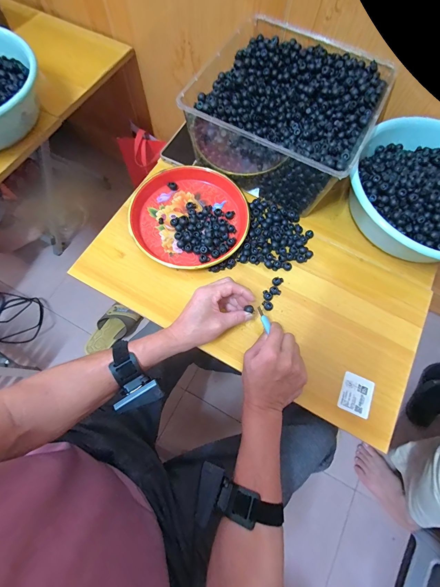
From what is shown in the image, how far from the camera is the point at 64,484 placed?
11.55 inches

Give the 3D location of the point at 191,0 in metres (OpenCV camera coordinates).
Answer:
(-0.055, -0.555, 0.502)

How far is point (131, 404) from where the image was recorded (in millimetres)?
371

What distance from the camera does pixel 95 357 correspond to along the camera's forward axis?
1.180 feet

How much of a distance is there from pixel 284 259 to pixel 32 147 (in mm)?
558

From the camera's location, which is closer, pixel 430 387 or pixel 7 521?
pixel 7 521

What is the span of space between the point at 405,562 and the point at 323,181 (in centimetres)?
96.4

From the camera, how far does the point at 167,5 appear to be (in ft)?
1.737

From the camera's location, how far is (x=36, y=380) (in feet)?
1.064

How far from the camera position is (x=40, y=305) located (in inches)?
34.47

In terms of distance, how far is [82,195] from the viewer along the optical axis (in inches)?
41.44

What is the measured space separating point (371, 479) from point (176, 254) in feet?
2.705

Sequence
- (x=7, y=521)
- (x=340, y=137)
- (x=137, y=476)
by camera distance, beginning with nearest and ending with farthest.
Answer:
1. (x=7, y=521)
2. (x=137, y=476)
3. (x=340, y=137)

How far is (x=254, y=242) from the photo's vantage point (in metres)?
0.484

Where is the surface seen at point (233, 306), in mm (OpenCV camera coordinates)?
(23, 22, 430)

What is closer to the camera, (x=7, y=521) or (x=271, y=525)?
(x=7, y=521)

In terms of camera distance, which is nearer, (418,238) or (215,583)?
(215,583)

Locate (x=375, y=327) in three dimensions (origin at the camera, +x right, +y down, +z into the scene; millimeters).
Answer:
(266, 59, 454)

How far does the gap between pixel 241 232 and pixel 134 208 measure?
204 mm

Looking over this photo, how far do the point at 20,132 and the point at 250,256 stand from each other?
1.699ft

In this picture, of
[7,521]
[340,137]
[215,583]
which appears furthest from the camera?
[340,137]

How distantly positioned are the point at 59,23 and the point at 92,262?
0.592 metres

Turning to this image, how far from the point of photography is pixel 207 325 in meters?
0.384
